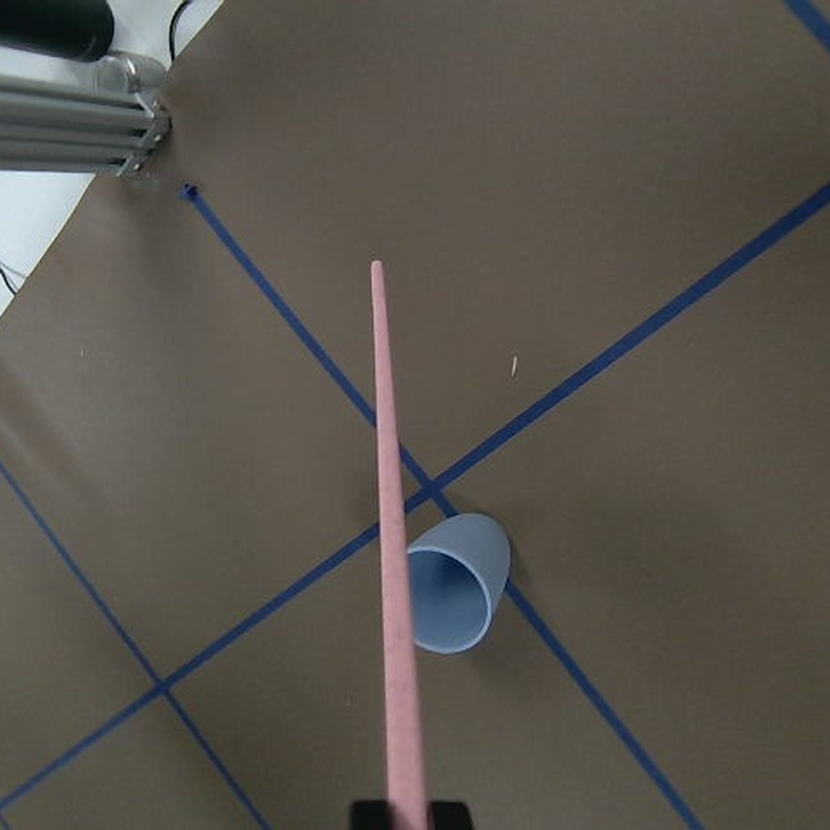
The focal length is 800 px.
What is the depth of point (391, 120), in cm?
58.4
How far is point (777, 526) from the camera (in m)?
0.535
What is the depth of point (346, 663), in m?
0.723
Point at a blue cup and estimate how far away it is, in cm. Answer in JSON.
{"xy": [462, 557], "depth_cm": 52.5}
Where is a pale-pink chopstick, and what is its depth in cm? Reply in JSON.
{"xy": [407, 796], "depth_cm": 13.9}
